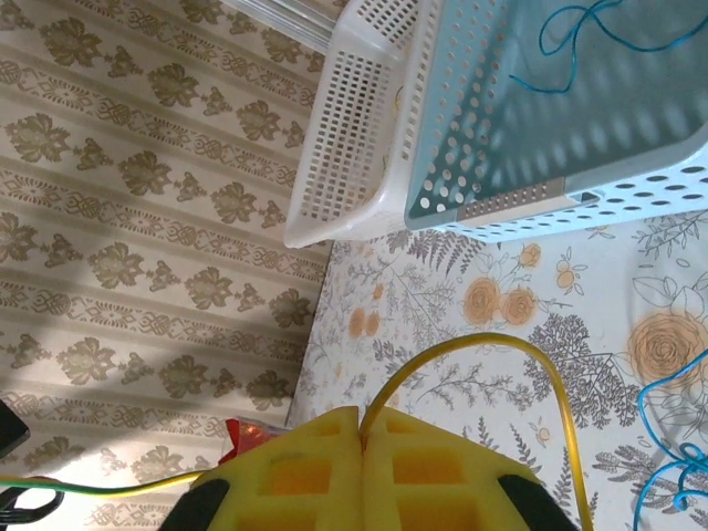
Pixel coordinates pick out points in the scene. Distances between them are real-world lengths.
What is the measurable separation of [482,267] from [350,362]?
0.232m

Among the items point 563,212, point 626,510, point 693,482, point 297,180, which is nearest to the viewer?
point 693,482

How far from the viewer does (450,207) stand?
35.1cm

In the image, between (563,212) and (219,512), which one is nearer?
(219,512)

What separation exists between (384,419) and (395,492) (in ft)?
0.077

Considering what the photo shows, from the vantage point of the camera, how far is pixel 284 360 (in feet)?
2.398

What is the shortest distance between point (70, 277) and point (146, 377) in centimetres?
18.0

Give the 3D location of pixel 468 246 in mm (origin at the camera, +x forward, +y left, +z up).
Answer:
(390, -100, 17)

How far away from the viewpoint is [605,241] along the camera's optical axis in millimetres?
272

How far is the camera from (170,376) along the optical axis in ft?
2.151

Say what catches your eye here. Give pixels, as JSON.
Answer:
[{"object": "blue cable", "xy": [575, 33]}, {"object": "yellow cable", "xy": [487, 339]}]

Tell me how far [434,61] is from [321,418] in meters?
0.345

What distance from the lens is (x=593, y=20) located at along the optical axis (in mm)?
324

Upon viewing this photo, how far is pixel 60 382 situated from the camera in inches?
23.42

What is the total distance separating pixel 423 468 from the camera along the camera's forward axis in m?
0.073

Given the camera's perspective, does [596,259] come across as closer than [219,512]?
No

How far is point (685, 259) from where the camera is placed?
0.750 feet

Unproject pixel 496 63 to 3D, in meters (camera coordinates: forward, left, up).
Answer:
(0.390, -0.126, 0.183)
